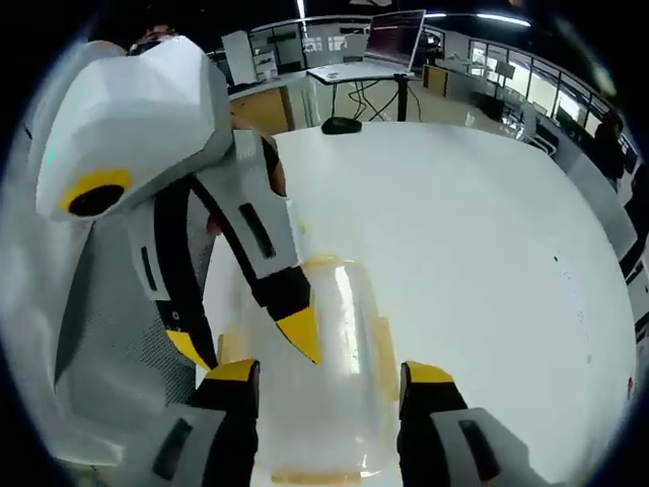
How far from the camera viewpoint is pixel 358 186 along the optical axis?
33.8 cm

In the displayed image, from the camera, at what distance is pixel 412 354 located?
0.19 m

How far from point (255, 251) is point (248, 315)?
0.17 m

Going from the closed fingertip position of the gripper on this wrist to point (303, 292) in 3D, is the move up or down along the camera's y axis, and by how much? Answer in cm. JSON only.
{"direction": "up", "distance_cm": 3.8}

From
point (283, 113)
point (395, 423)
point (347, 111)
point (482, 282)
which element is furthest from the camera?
point (347, 111)

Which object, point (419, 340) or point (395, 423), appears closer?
point (395, 423)

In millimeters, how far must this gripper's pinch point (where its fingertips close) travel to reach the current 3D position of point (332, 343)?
89

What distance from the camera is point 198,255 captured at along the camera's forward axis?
307mm

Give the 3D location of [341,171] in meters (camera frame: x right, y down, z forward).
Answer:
(0.029, -0.155, 0.366)

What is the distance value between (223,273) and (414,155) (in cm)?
41.8

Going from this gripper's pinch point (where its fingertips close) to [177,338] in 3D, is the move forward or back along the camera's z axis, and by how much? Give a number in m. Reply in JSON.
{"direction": "back", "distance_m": 0.019}

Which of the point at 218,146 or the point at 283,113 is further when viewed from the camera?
the point at 283,113

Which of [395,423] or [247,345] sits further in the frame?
[247,345]

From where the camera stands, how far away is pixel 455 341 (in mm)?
190

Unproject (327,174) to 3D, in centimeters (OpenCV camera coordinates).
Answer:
(0.3, -15.0, 36.6)

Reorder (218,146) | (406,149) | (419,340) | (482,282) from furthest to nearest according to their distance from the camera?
(406,149) → (482,282) → (419,340) → (218,146)

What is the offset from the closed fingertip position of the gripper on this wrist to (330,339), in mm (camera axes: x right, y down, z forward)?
(-6, 31, 84)

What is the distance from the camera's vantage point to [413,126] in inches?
18.56

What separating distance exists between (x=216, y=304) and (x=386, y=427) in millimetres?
245

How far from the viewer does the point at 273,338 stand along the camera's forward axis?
218mm

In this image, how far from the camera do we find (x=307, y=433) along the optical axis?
0.16 metres

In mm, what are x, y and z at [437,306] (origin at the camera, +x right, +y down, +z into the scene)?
(128, 57, 216)

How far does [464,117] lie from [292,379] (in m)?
3.81

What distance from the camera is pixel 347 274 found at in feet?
0.83

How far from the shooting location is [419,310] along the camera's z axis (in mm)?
217

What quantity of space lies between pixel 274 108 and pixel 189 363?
5.872 ft

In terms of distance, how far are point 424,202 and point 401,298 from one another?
6.71 inches
